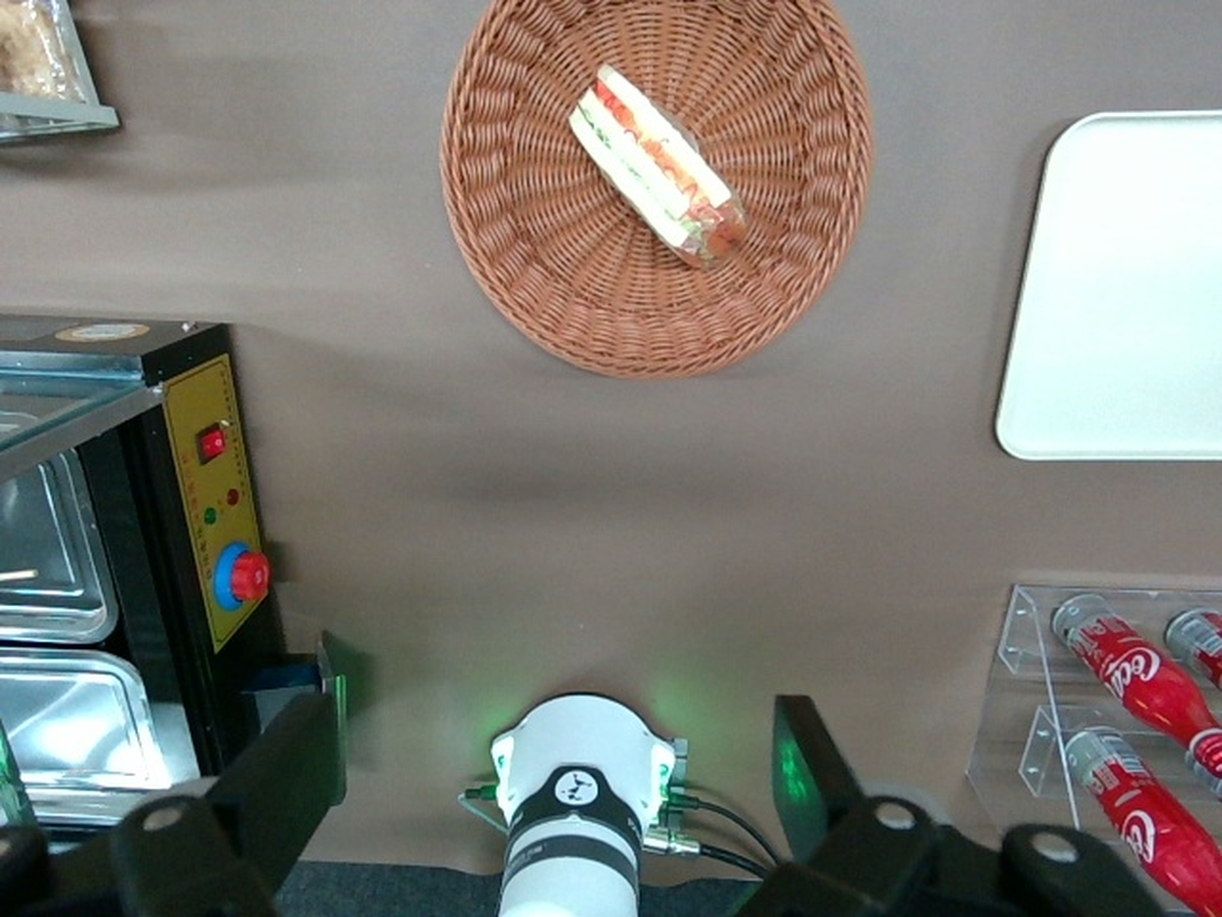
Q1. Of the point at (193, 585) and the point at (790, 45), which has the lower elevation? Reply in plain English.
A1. Of the point at (193, 585) and the point at (790, 45), the point at (790, 45) is lower.

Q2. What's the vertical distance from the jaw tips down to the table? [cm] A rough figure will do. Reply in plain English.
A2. The tool tip's height over the table is 47 centimetres.

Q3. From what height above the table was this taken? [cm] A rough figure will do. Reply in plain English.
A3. The lens's height over the table is 60 centimetres.

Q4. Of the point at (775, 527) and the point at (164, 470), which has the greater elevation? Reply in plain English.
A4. Of the point at (775, 527) and the point at (164, 470), the point at (164, 470) is higher.

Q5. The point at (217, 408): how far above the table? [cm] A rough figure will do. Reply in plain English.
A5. Relative to the table, the height of the point at (217, 408) is 5 centimetres.

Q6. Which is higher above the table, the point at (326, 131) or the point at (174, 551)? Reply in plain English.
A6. The one that's higher is the point at (174, 551).

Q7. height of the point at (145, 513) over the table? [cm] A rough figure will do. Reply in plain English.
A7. The point at (145, 513) is 14 centimetres above the table.

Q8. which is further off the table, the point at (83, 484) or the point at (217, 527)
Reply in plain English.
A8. The one that's higher is the point at (83, 484).

